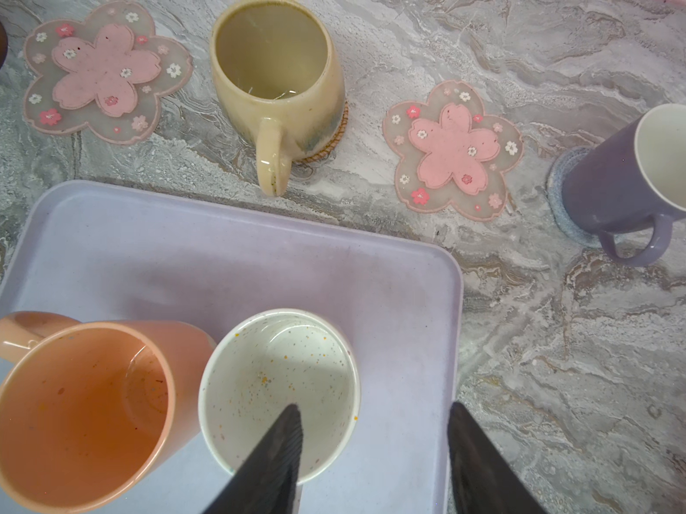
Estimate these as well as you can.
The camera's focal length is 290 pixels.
To crop the beige cup at (276, 69) out of the photo while keeping the speckled white cup at (281, 360), which edge should you trim from: bottom or top?

top

Using screen coordinates where y increases downward, is the dy needed to move a cursor from the speckled white cup at (281, 360) to the beige cup at (276, 69) positive or negative?

negative

If the gripper and the beige cup at (276, 69) were listed in the camera's left-to-right order, would the beige cup at (276, 69) come first?

yes

